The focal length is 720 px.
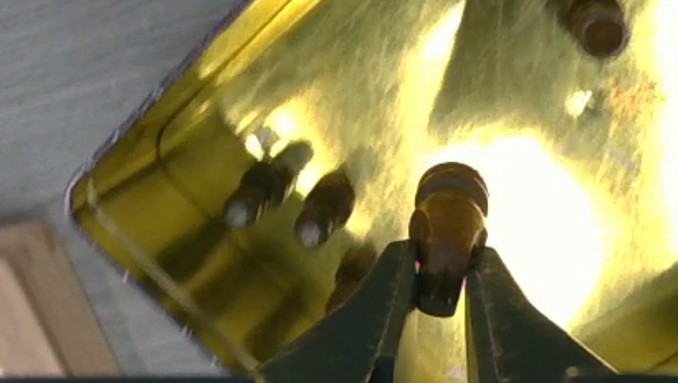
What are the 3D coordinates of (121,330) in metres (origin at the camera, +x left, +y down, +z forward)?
(0.081, 0.053, 0.289)

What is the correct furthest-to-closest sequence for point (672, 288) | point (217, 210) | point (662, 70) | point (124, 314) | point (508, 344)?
point (124, 314)
point (217, 210)
point (672, 288)
point (662, 70)
point (508, 344)

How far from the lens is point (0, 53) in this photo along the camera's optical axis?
0.256 m

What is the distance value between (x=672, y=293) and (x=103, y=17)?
20.4 centimetres

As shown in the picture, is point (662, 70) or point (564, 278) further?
point (564, 278)

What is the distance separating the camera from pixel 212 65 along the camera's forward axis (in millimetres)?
207

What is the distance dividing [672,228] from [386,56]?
0.105 m

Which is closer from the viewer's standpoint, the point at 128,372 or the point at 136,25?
the point at 136,25

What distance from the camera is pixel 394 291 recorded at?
0.365ft

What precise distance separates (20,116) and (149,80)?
5.1 centimetres

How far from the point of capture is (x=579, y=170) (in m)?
0.214

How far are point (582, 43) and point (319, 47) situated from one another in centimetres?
8.4

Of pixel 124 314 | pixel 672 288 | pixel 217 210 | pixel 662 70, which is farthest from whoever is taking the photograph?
pixel 124 314

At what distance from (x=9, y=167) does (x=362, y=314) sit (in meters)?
0.209

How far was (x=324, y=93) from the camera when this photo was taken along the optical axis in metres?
0.226

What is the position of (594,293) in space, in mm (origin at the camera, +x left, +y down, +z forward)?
(-85, 34, 228)

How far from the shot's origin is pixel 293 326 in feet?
0.817

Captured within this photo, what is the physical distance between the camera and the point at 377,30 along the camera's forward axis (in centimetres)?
21.4

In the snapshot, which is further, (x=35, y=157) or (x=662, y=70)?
(x=35, y=157)

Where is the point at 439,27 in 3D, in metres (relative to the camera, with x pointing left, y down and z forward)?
(-0.030, -0.049, 0.209)

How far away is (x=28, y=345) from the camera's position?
0.883 feet

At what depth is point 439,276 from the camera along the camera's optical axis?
0.447 ft

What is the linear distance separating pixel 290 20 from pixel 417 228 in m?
0.099
